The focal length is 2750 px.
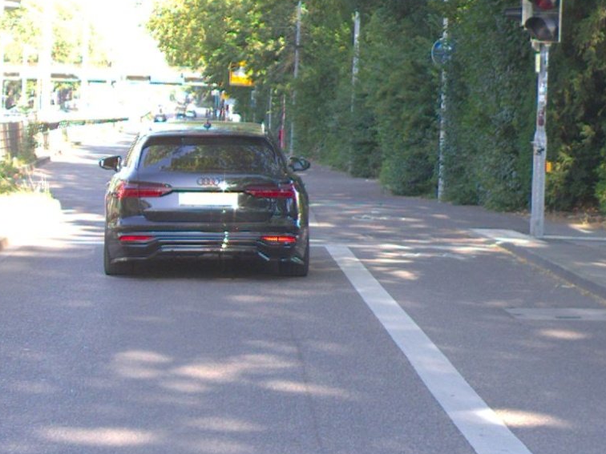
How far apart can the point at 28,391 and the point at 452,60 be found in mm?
38100

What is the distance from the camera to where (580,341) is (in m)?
19.8

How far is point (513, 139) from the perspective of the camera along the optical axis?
43460mm

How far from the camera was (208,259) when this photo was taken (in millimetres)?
23723

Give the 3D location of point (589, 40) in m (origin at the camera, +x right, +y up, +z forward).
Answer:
(4.12, 2.67, 39.57)

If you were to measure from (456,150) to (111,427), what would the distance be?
4082 cm

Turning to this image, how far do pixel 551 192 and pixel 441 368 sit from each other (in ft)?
79.8

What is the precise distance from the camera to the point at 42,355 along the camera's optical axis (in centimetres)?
1832

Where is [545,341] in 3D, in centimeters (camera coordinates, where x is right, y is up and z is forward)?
(172, -81, 1961)

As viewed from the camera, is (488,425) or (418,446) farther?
(488,425)

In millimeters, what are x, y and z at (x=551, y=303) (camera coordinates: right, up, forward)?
(2135, -657, 23636)

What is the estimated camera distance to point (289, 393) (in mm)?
15741

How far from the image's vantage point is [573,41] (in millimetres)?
34478

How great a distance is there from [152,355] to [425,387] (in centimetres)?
265

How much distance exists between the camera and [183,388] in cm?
1602

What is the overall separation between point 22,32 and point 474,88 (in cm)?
1886

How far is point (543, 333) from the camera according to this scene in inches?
804

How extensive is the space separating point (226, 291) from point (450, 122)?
101 feet

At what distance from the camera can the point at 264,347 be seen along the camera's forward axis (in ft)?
62.4
